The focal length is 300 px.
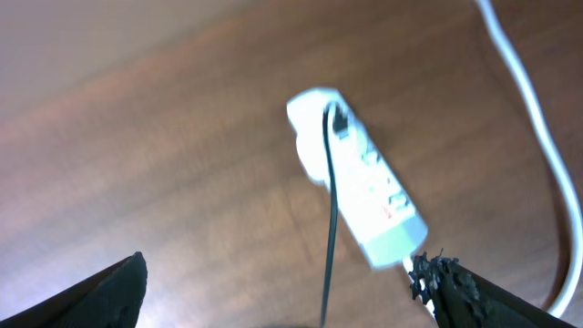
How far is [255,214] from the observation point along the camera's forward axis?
1.093ft

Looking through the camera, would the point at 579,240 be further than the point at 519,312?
Yes

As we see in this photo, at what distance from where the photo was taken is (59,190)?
37.7 centimetres

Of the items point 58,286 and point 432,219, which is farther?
point 58,286

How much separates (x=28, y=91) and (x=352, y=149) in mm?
452

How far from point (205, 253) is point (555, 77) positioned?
1.502 ft

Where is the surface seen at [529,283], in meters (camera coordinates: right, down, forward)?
(0.226, 0.113, 0.275)

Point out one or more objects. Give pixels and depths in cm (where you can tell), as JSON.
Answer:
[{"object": "thicker white cable", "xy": [538, 136]}, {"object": "white socket", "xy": [355, 187], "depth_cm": 30.4}]

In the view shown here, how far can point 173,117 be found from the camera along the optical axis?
39.9 cm

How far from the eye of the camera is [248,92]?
1.308 ft

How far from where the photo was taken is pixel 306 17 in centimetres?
43.7

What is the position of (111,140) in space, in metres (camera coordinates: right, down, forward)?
(-0.239, -0.030, 0.397)

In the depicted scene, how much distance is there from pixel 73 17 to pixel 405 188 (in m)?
0.448

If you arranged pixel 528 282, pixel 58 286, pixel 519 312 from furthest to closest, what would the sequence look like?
pixel 58 286, pixel 528 282, pixel 519 312

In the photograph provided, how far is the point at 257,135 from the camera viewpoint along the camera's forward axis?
37.2 cm

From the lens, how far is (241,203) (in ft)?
1.116

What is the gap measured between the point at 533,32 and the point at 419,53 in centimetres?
14.6

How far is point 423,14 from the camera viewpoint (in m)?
0.413
